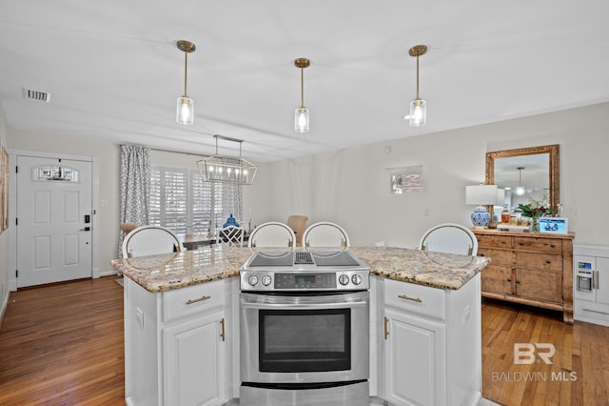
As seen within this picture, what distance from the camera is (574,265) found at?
3.30 metres

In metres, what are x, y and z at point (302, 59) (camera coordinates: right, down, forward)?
(-0.02, -1.15, 2.29)

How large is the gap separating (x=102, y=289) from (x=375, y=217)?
469 centimetres

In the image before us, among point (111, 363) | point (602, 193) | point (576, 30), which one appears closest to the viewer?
point (576, 30)

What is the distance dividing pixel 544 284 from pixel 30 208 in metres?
7.15

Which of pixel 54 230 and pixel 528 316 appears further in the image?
pixel 54 230

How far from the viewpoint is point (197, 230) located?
6320 mm

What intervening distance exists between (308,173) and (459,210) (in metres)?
3.32

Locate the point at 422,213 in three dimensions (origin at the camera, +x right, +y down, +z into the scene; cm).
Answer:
(200, 17, 482)

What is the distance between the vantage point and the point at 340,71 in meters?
2.51

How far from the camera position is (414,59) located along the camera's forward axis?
7.55ft

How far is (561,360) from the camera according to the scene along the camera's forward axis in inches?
94.5

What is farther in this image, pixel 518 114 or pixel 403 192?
pixel 403 192

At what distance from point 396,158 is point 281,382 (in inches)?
171

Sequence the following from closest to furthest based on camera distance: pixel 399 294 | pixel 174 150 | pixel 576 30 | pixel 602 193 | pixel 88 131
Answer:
pixel 399 294, pixel 576 30, pixel 602 193, pixel 88 131, pixel 174 150

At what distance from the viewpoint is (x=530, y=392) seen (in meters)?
2.01

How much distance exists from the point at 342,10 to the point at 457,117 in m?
2.77

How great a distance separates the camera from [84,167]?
4.89m

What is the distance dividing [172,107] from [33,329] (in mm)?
2785

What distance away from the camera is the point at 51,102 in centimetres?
323

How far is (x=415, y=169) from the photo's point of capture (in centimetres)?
490

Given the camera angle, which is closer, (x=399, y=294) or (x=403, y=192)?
(x=399, y=294)

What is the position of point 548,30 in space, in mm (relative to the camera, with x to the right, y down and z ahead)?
(1647, -1159, 1927)
